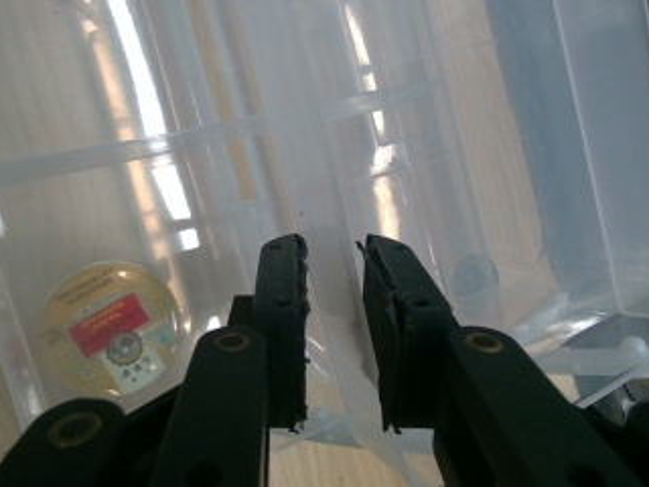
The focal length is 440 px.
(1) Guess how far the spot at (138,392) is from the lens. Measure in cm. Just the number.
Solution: 24.6
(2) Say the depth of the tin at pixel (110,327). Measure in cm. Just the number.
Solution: 23.3
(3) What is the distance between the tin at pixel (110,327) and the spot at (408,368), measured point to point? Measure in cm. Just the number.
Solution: 20.6
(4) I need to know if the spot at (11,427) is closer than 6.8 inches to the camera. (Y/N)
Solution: N.
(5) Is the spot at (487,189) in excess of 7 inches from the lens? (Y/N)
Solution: Y.
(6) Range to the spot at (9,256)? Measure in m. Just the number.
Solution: 0.221
